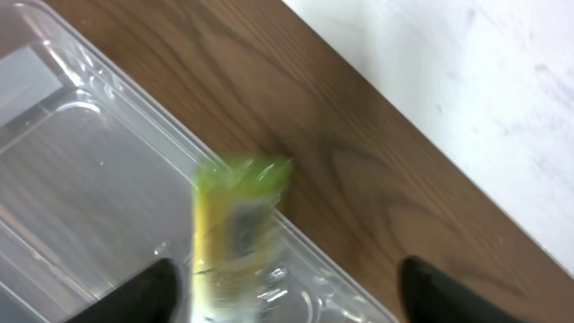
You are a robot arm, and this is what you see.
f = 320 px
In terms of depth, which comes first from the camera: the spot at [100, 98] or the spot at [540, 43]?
the spot at [540, 43]

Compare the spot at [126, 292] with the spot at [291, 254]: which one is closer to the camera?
the spot at [126, 292]

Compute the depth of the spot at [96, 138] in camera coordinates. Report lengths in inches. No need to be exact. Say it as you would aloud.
eleven inches

